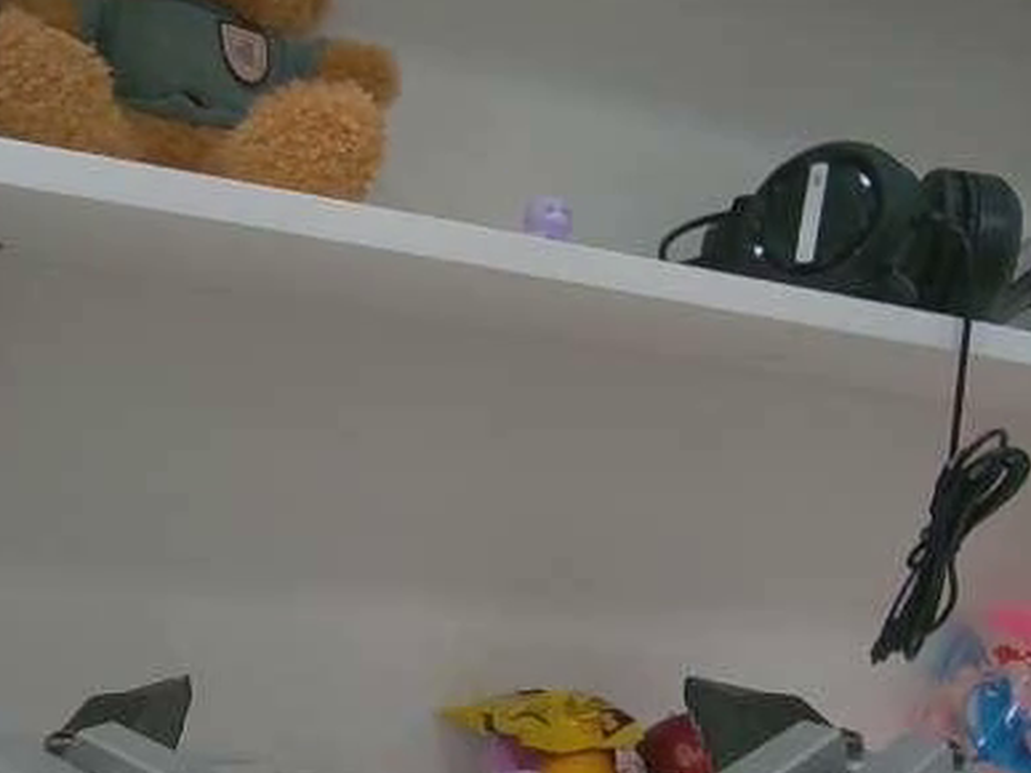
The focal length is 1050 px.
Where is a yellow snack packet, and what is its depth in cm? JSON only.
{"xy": [558, 723], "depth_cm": 66.2}
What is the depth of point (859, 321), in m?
0.54
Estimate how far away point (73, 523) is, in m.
0.66
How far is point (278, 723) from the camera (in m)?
0.71
